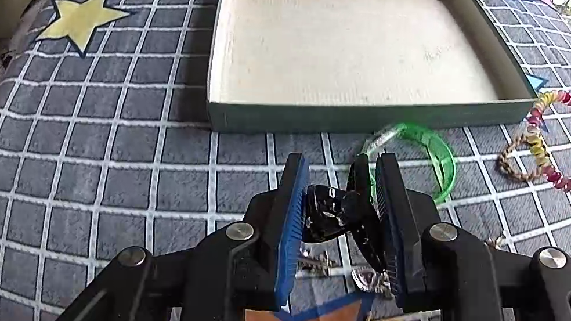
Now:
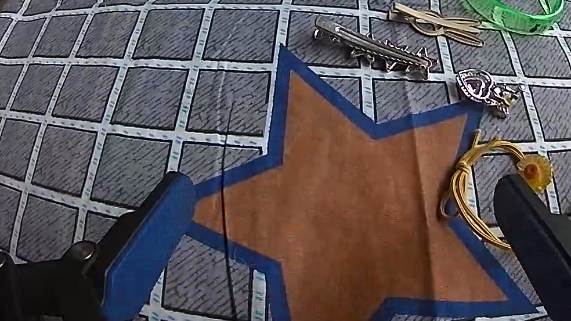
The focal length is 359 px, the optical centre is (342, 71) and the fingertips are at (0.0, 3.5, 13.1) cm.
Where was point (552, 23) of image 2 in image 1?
[444, 196]
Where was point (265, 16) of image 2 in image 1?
[196, 226]
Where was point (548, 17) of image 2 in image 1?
[440, 192]
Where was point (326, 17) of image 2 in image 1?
[244, 226]
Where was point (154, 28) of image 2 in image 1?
[107, 233]
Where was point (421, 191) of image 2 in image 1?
out of view
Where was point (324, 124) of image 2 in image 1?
[252, 318]
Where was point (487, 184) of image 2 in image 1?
out of view
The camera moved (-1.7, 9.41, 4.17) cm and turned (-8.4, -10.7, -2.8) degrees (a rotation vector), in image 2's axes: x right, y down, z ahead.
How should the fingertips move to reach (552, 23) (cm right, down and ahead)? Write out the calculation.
Same point in image 1: (444, 196)
Lens distortion: too large to triangulate
Estimated depth: about 19.5 cm
Right of the camera: about 13.1 cm
Down from the camera: about -3.0 cm
Offset = (right, down, depth) - fingertips = (13.1, -3.0, 19.5) - (0.0, 3.5, 13.1) = (13.1, -6.5, 6.4) cm
Would the fingertips close on that exact spot? no
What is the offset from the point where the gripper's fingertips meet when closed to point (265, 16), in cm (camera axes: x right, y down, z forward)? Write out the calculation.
Same point in image 1: (196, 226)
Lens distortion: too large to triangulate
Estimated depth: about 18.8 cm
Right of the camera = (x - centre x) * depth / focal length = (265 - 342) * 18.8 / 359 = -4.0 cm
Down from the camera = (y - centre y) * depth / focal length = (16 - 71) * 18.8 / 359 = -2.9 cm
Offset = (right, down, depth) - fingertips = (-4.0, -2.9, 18.8) - (0.0, 3.5, 13.1) = (-4.0, -6.4, 5.7) cm
Would the fingertips close on that exact spot? no
